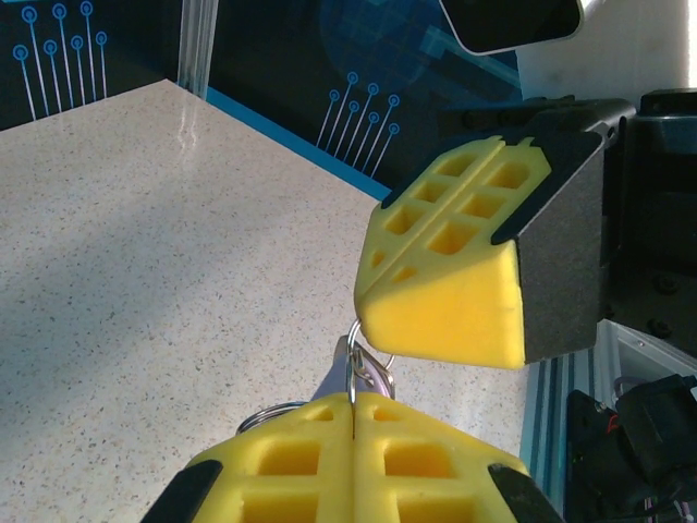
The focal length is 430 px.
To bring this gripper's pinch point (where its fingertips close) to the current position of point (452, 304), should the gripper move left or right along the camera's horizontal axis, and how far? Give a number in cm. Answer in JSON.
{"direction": "right", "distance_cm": 2.3}

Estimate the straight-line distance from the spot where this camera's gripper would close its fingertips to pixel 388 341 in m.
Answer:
0.02

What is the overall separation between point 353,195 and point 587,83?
1.758 feet

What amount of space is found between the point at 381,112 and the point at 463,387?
16.70 inches

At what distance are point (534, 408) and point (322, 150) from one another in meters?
0.51

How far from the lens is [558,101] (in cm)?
13.1

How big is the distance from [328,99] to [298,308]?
380 millimetres

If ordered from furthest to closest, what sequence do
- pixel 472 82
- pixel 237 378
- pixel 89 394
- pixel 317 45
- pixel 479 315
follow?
pixel 317 45 > pixel 472 82 > pixel 237 378 > pixel 89 394 > pixel 479 315

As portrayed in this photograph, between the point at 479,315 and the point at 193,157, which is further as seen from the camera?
the point at 193,157

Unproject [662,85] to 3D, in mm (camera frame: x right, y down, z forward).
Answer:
(86, -48, 115)

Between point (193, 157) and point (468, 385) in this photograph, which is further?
point (193, 157)

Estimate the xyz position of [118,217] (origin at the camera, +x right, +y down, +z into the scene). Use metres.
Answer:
(-0.260, -0.049, 0.476)

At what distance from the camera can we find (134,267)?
439 mm

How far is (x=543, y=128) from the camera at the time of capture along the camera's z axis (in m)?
0.11

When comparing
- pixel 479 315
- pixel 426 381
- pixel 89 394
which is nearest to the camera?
pixel 479 315

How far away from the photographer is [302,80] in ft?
2.25

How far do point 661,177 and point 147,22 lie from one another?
711 mm

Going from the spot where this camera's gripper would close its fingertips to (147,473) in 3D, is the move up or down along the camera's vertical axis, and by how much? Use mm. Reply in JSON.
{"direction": "down", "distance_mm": 127}

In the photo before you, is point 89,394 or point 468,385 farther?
point 468,385

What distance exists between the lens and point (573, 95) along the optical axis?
5.31 inches

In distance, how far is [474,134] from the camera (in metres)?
0.13

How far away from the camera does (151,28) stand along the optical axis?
628mm

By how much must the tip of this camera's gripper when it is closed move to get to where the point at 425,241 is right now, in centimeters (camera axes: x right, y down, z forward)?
(1.8, -3.9, 1.3)

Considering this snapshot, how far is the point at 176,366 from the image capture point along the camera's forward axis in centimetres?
38.3

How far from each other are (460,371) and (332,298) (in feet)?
0.56

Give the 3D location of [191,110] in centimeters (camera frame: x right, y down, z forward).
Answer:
(-25.1, -24.0, 67.4)

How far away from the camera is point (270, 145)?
2.230 ft
